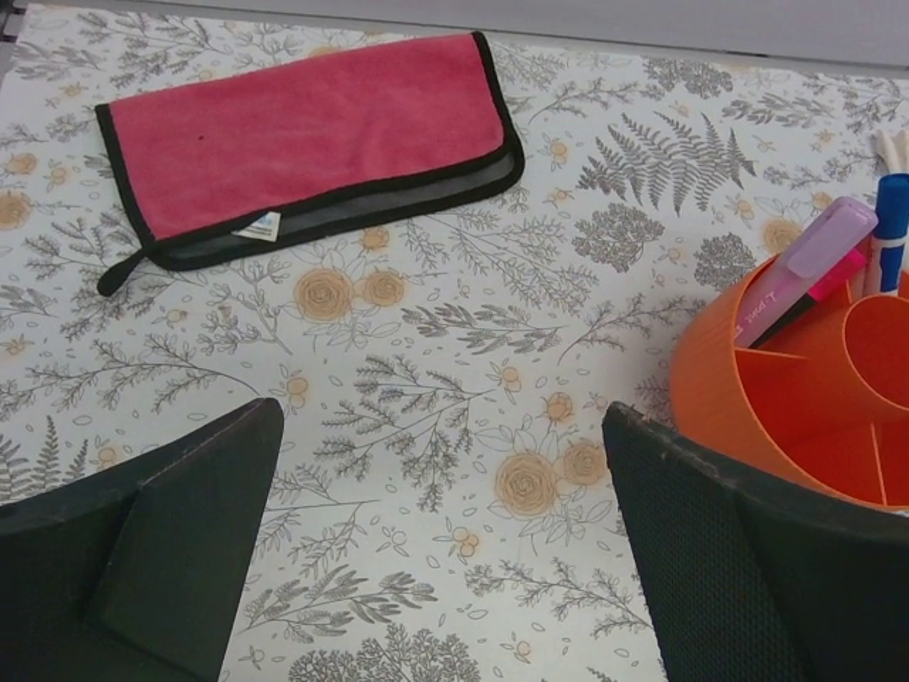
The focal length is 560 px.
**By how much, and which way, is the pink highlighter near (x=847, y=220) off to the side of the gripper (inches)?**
Right 8.2 inches.

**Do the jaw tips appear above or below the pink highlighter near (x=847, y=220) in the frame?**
Below.

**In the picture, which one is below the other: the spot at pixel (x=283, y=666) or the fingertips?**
The spot at pixel (x=283, y=666).

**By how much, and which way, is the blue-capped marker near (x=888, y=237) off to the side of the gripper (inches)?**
Right 9.3 inches.

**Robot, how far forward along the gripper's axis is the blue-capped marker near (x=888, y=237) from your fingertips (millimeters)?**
149 millimeters.

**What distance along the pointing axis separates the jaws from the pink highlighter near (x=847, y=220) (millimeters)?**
150 millimeters.

